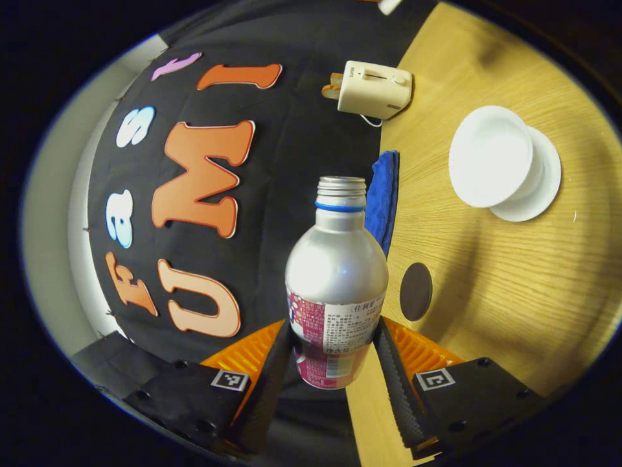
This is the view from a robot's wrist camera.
Find the distance between the silver metal bottle and the camera.
3.7 inches

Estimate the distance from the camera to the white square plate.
Not in view

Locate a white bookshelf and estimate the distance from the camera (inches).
No white bookshelf visible

